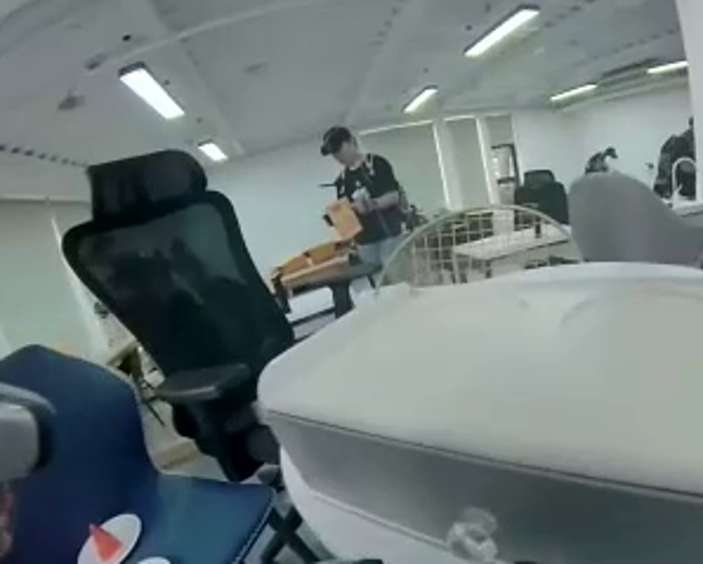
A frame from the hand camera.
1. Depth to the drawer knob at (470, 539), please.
9.0 cm.
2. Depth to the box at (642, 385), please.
8.4 cm.
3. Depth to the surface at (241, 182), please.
634.8 cm.
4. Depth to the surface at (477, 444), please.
9.2 cm.
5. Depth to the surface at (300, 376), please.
15.9 cm.
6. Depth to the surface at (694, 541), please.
4.8 cm.
